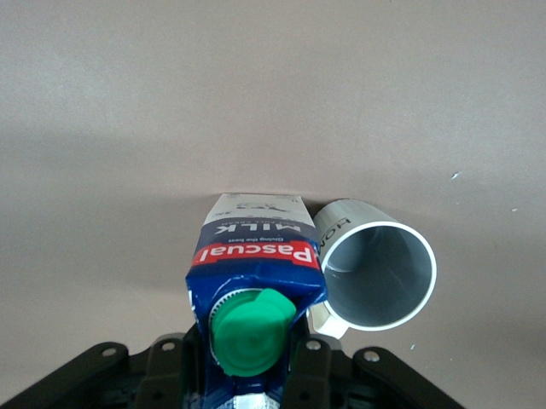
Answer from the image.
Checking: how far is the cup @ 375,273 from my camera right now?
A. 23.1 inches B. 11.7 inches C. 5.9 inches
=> B
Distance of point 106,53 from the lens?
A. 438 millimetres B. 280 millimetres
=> B
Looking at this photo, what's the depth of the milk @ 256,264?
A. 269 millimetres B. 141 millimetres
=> B
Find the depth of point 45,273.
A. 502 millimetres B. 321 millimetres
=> B
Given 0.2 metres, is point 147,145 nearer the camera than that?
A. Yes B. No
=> B
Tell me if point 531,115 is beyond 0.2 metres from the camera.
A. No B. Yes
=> B
